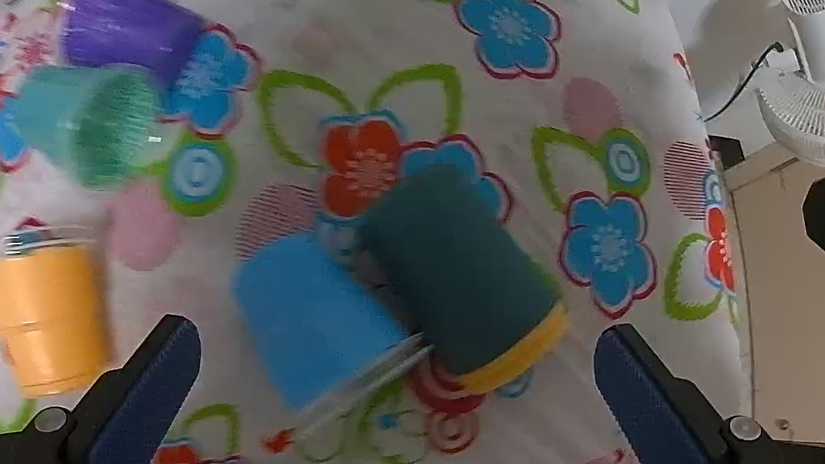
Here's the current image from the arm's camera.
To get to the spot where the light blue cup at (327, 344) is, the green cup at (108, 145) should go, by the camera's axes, 5.6 inches right, 3.6 inches down and 2.2 inches back.
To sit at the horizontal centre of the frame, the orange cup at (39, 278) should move right.
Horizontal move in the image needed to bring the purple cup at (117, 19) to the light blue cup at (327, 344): right.
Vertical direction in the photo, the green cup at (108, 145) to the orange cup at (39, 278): down.
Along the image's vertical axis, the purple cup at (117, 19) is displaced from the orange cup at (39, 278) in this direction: up.
